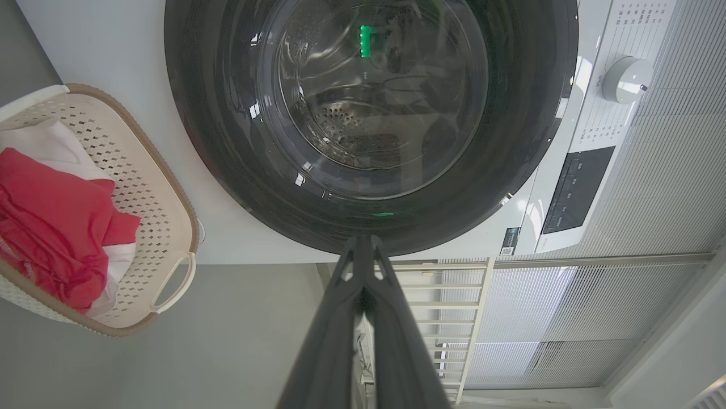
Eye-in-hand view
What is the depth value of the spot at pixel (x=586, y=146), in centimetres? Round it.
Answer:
Depth: 40 centimetres.
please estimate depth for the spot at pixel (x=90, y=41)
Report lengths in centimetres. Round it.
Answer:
It's about 34 centimetres away.
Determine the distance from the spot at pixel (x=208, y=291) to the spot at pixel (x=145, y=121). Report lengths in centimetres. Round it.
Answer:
~51 centimetres
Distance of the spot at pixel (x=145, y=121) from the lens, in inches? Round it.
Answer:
Approximately 15 inches.
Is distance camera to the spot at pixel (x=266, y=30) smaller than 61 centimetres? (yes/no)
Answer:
Yes.
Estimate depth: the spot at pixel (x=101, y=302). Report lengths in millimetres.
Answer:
367 millimetres, roughly.
